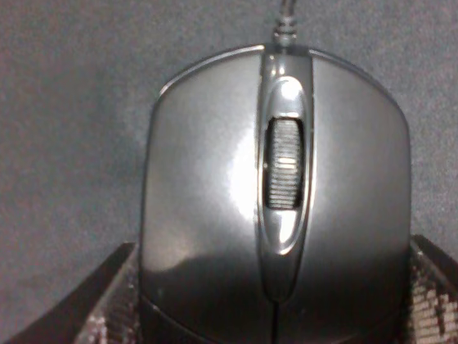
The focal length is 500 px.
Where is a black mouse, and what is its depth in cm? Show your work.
Position in the image: (277, 206)
Opposite edges: (148, 147), (409, 147)
Span in pixels = 409 − 148 = 261 px
Real span ≈ 5.8 cm
Depth = focal length × real span ÷ span in pixels = 500 × 5.8 ÷ 261 = 11.1 cm
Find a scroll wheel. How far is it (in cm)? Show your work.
Position in the image: (284, 137)
Opposite edges: (283, 209), (285, 119)
Span in pixels = √((285 − 283)² + (209 − 119)²) = 90 px
Real span ≈ 1.9 cm
Depth = focal length × real span ÷ span in pixels = 500 × 1.9 ÷ 90 = 10.6 cm
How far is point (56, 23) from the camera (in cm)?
12.0
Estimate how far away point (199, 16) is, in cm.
12.1
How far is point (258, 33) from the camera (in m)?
0.123
